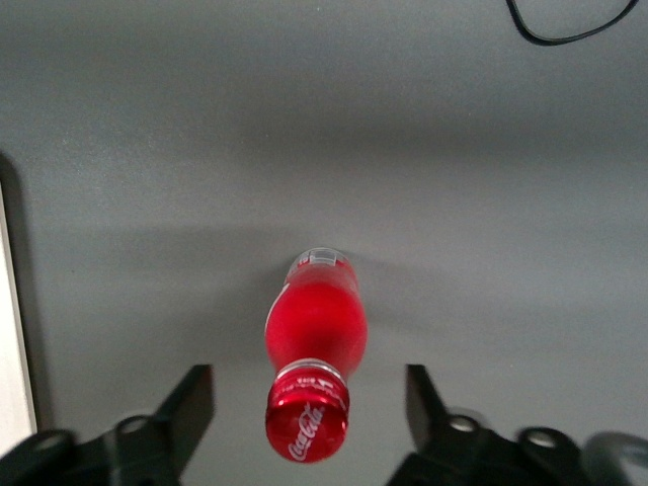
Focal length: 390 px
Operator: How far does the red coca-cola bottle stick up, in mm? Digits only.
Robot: 186
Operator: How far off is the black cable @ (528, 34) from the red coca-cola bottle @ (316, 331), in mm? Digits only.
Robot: 265
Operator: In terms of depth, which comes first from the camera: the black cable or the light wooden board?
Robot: black cable
